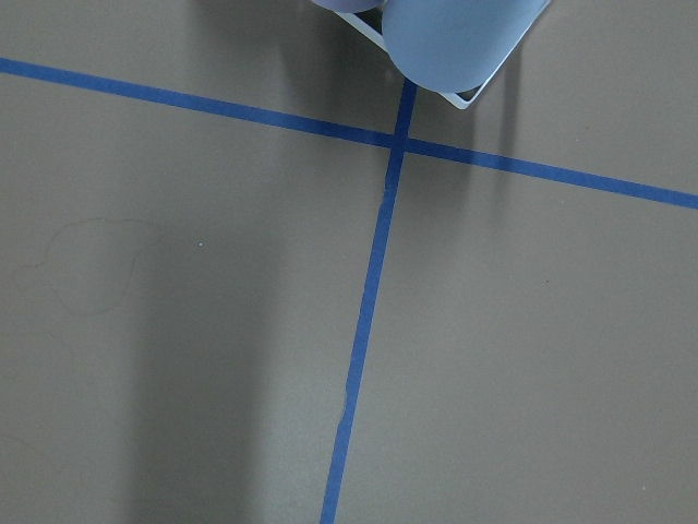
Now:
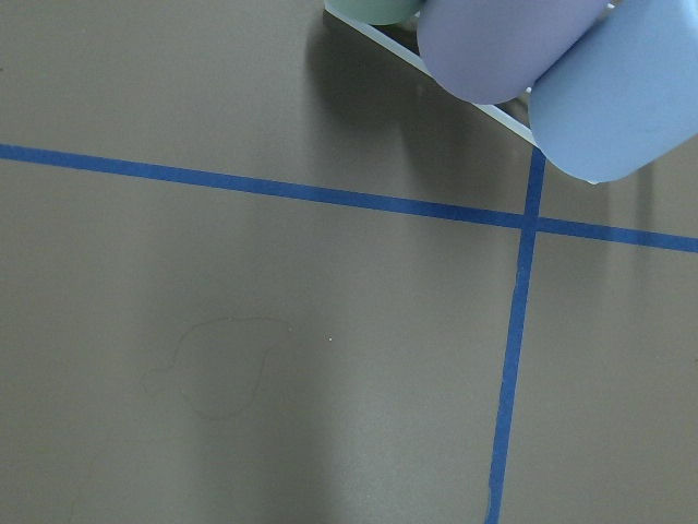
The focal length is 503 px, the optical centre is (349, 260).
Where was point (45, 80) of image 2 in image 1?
out of view
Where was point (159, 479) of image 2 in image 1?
[28, 372]
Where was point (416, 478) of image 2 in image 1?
[278, 380]
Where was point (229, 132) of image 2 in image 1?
[109, 35]
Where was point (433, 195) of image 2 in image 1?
[308, 111]
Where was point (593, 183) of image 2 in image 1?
[460, 108]
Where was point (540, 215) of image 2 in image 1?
[409, 136]
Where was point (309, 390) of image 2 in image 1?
[178, 292]
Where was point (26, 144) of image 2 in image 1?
out of view
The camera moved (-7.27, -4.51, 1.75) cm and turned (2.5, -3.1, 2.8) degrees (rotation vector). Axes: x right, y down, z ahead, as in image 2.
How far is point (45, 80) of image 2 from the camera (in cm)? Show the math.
Match in image 1: out of view, so can't triangulate
Estimated depth ≈ 34.8 cm
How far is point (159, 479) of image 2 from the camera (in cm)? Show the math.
Match in image 1: (28, 372)
Lens distortion: small
Without the rotation = (28, 372) rotated by (-2.5, 3.1, -2.8) degrees = (68, 406)
Parallax in x = 68 − 159 = -91 px
Pixels from centre = 68 − 349 = -281 px
Depth = (focal length × move right − pixels from centre × move ahead) / parallax = (503 × (-7.27) − (-281) × 1.75) / (-91) = (-3656.81 − (-491.75)) / (-91) = -3165.06 / (-91) = 34.8 cm
